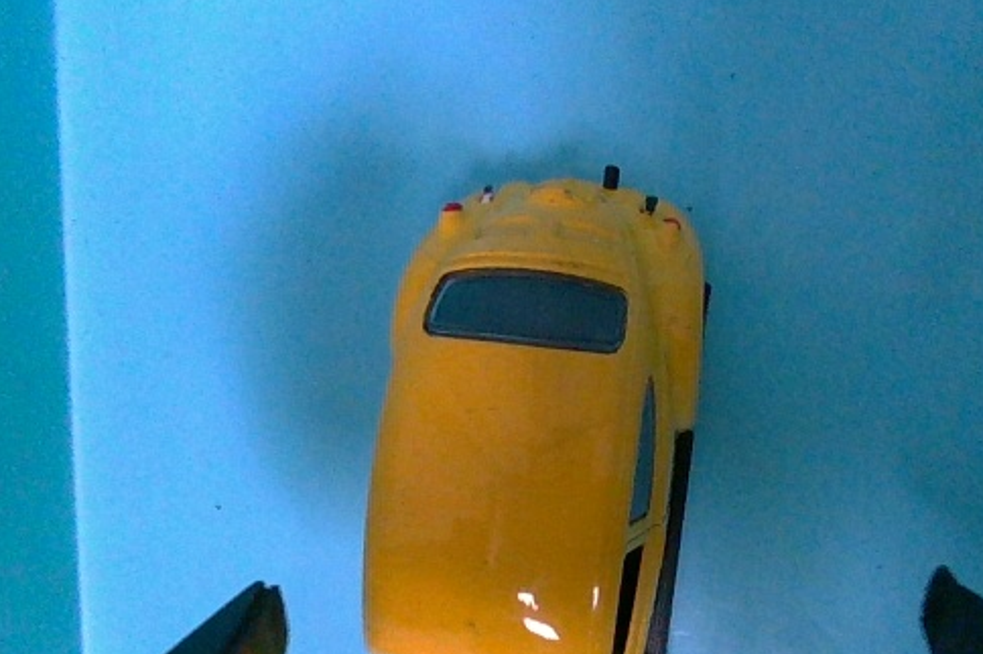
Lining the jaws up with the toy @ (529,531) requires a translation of 0.8 cm to the left and 1.1 cm up.
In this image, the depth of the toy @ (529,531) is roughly 9.3 cm.
